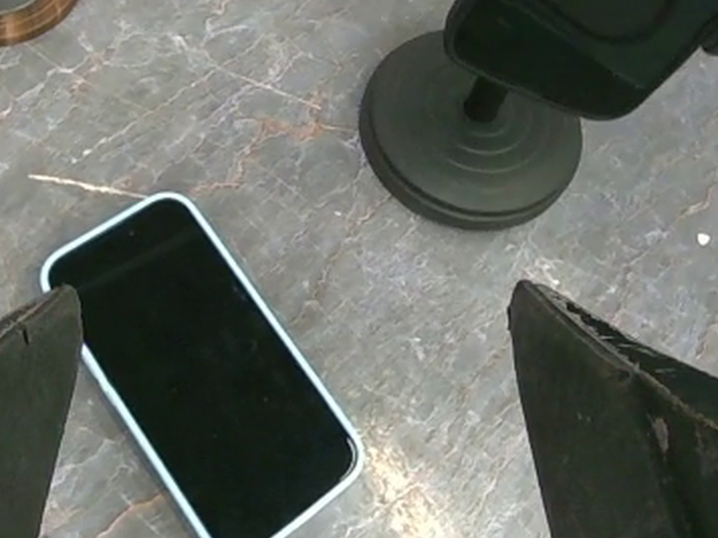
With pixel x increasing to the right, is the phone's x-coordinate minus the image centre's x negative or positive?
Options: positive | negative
negative
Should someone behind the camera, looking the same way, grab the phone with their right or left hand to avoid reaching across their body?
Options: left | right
left
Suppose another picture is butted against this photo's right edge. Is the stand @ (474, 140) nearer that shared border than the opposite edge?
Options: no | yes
yes
